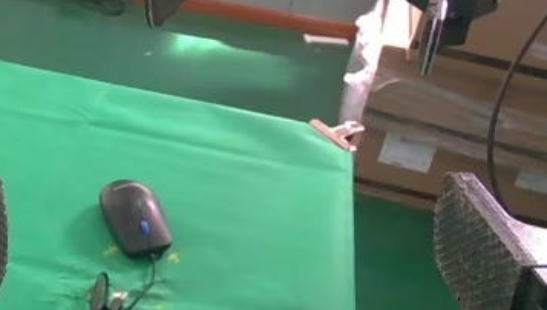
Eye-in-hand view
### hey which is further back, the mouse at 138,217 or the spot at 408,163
the spot at 408,163

